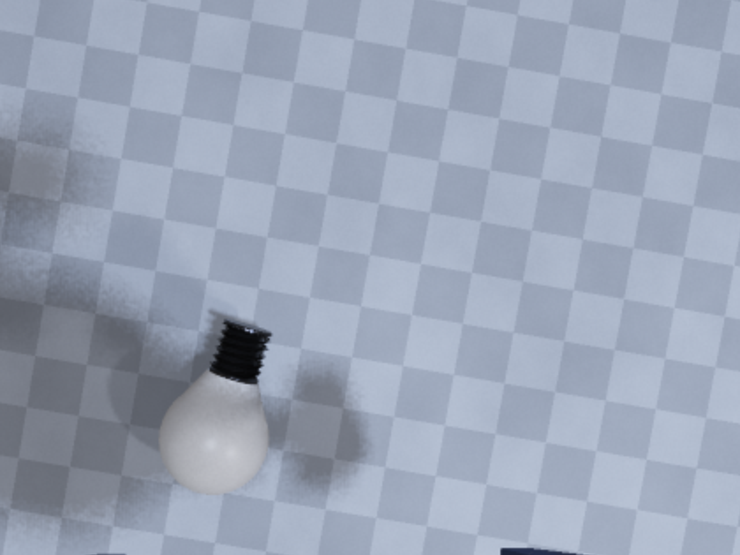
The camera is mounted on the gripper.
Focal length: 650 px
What's the range from the camera to pixel (592, 356)? In cm, please. 23.6 centimeters.
Which of the bulb at pixel (221, 418) or pixel (571, 402) is the shorter distance from the camera? The bulb at pixel (221, 418).
how far is pixel (529, 541) from pixel (592, 356) in real life
In cm, please. 6.9 centimeters.
How far away from the viewer does pixel (125, 527) sit? In cm, please. 21.6 centimeters.
